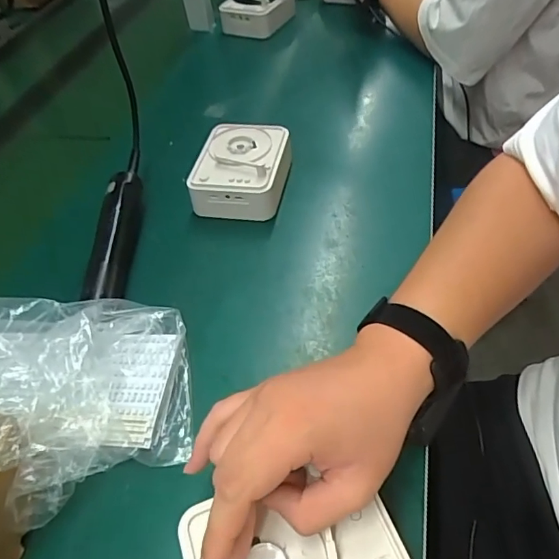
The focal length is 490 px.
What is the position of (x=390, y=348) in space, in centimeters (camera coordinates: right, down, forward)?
(7.5, 4.7, 32.6)

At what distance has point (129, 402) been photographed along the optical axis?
40.2cm

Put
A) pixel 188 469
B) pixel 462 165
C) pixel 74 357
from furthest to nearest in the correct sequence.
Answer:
1. pixel 462 165
2. pixel 74 357
3. pixel 188 469

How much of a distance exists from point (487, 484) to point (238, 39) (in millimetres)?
790

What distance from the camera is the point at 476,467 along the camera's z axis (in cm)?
46.0

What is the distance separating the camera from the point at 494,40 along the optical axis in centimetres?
66.4

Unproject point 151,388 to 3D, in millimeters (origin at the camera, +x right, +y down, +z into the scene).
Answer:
(-106, 91, 412)

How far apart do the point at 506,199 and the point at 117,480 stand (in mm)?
373

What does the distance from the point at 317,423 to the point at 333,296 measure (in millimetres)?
215

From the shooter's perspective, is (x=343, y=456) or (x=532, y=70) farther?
(x=532, y=70)

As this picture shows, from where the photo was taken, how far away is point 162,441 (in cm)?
38.4

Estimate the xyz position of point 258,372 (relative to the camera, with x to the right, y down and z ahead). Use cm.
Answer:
(-1.8, 8.2, 43.6)

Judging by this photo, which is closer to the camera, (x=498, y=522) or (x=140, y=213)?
(x=498, y=522)

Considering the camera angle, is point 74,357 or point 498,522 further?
point 498,522

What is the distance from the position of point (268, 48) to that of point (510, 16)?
0.404 metres

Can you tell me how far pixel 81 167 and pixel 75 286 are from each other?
188mm

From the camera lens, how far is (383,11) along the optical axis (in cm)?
81.2

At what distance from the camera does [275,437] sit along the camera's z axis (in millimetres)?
266

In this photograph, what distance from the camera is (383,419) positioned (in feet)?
0.979

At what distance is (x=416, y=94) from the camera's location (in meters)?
0.744

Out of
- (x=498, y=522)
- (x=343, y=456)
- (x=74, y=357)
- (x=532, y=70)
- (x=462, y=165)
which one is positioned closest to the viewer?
(x=343, y=456)

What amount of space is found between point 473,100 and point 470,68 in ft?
0.685

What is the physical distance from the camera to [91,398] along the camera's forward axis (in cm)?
38.8
